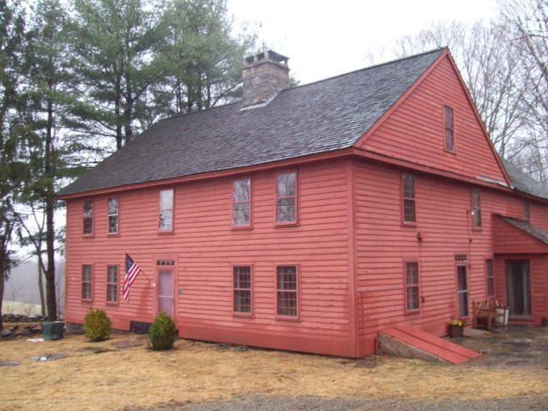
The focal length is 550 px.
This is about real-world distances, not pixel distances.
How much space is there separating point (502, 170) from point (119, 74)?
17.9m

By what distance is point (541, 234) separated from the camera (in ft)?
61.3

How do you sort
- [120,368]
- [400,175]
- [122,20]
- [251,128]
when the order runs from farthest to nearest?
[122,20] → [251,128] → [400,175] → [120,368]

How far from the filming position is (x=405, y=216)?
14.9 m

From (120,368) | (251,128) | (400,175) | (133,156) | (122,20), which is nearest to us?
(120,368)

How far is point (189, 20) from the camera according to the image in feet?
96.8

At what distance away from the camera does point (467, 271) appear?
56.4ft

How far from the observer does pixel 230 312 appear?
15.3 meters

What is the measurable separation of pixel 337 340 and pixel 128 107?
61.7 ft

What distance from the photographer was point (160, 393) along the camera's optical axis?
9863mm

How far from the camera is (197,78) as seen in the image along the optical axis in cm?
2905

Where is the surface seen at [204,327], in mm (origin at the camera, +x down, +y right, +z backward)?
(3530, -2003, -16011)

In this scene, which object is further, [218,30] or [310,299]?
[218,30]

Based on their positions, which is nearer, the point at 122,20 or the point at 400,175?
the point at 400,175

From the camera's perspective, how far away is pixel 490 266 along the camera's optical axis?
743 inches

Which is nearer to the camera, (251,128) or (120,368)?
(120,368)

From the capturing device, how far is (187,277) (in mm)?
16668

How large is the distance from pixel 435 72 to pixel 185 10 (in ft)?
55.6

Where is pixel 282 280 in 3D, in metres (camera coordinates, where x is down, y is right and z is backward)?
(1.92, 0.22, -14.15)

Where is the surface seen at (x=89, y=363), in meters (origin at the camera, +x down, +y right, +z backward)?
(3.78, -4.40, -13.20)

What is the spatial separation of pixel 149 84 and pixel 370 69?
14.1m

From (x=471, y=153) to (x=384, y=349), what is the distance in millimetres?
8031

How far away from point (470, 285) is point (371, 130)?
694 cm
